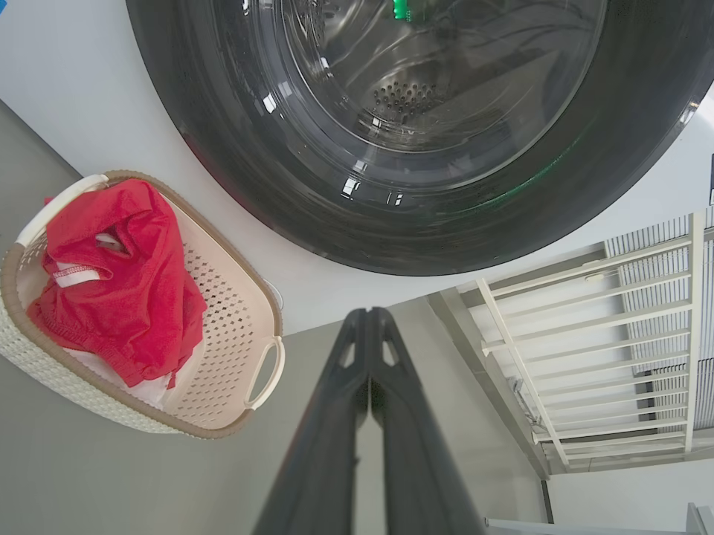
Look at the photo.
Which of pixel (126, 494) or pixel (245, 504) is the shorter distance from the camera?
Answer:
Pixel (126, 494)
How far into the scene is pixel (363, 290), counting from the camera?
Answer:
Roughly 49.8 cm
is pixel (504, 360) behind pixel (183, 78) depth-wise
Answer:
Yep
